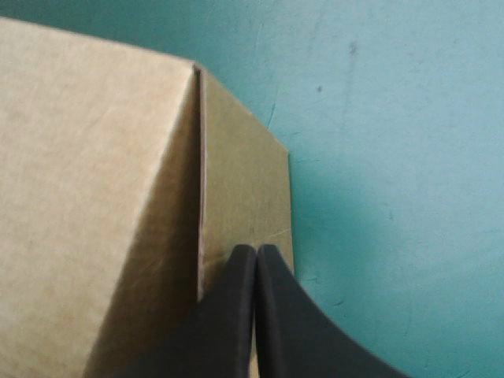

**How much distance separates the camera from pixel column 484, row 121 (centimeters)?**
26.6 cm

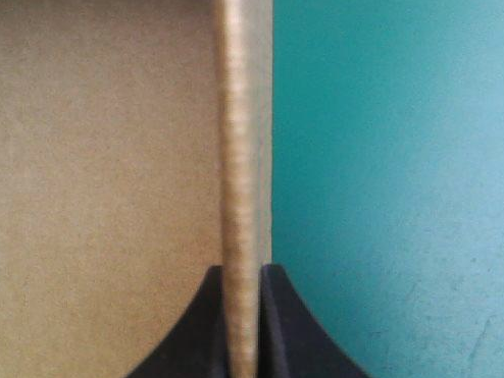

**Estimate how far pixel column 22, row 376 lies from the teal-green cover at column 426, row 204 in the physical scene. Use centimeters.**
26.5 cm

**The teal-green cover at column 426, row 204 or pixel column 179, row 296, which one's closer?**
Pixel column 179, row 296

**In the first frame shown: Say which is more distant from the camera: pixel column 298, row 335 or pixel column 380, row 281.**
Pixel column 380, row 281

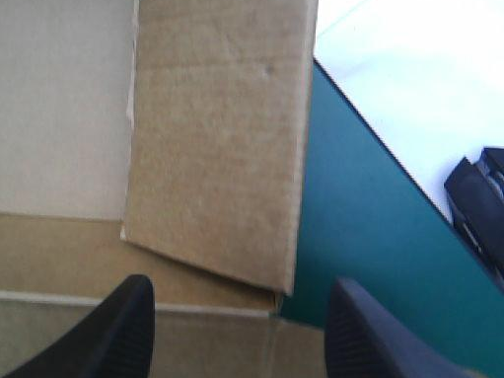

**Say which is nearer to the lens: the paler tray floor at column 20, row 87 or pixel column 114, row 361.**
Pixel column 114, row 361

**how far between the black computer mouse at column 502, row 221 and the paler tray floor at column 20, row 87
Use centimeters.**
30.1 cm

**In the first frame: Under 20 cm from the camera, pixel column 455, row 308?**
Nope

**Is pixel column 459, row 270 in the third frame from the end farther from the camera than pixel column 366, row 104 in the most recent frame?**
Nope

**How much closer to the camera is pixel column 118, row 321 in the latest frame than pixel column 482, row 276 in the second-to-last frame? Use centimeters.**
22.9 cm

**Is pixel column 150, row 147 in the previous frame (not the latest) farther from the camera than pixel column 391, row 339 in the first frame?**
Nope

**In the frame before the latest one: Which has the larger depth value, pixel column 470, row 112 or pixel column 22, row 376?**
Pixel column 470, row 112

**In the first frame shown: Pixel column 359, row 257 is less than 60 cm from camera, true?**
Yep

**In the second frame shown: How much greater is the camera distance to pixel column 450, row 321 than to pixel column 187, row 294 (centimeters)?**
14.5 cm

